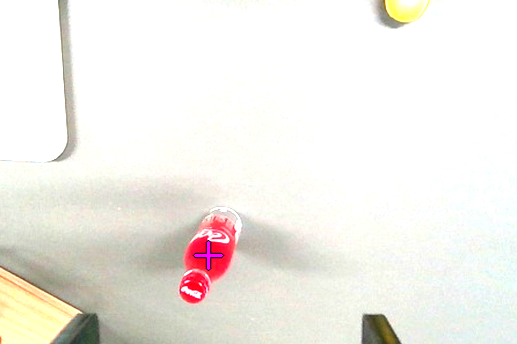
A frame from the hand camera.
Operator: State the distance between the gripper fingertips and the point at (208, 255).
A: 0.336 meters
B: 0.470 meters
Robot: A
